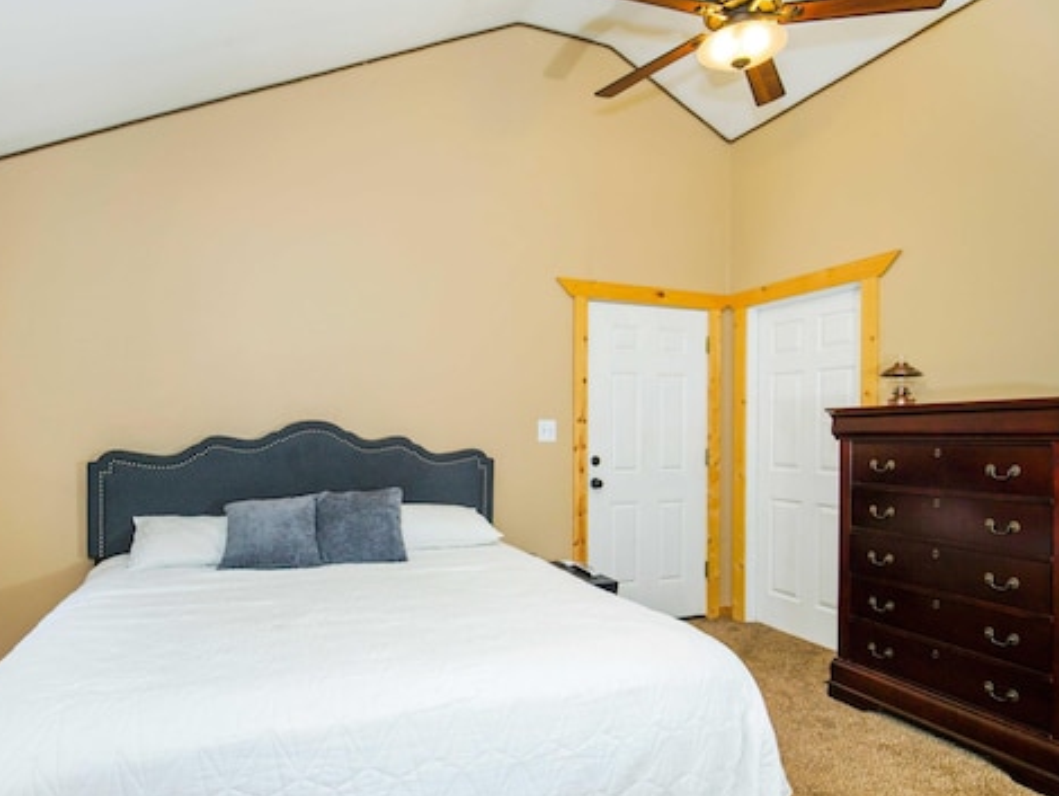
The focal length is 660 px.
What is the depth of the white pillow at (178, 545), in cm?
257.6
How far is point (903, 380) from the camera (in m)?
2.949
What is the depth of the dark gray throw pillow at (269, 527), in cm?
256.6
